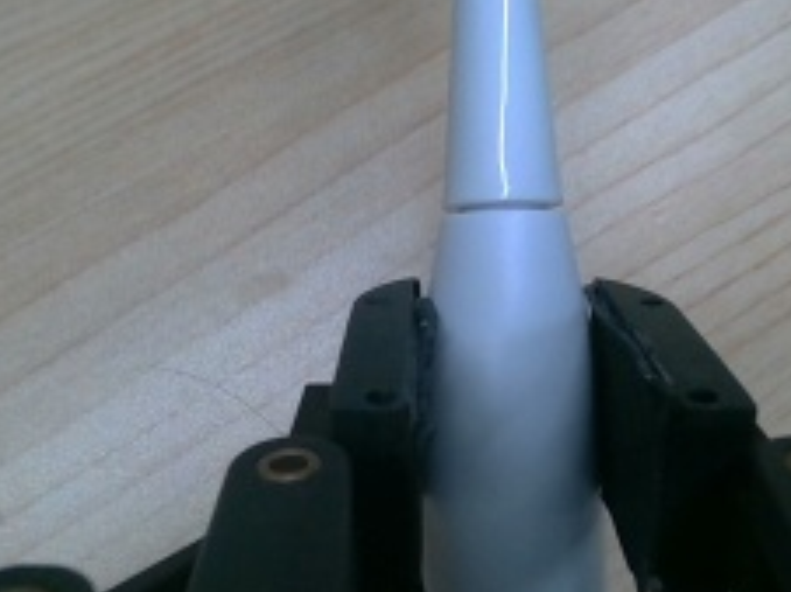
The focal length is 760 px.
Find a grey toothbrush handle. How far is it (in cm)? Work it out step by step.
Pixel: (509, 460)
Opposite edges: (435, 301), (582, 301)
Span in pixels = 582 - 435 = 147 px
Physical span ≈ 1.9 cm
Depth = focal length · physical span / span in pixels = 760 · 1.9 / 147 = 9.8 cm
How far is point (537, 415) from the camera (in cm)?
9.1
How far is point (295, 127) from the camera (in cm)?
14.0
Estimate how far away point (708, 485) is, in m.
0.076
